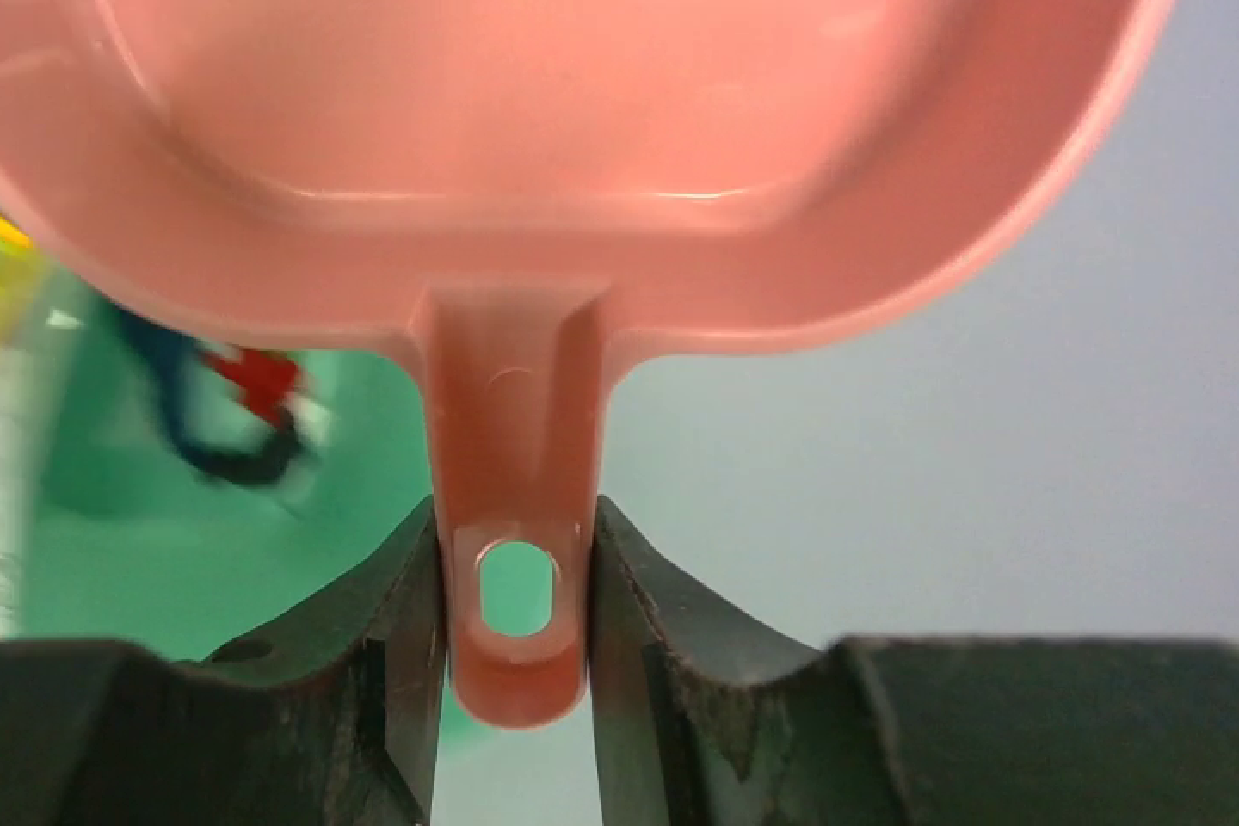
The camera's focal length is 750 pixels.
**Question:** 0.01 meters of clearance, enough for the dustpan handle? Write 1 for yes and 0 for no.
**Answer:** 0

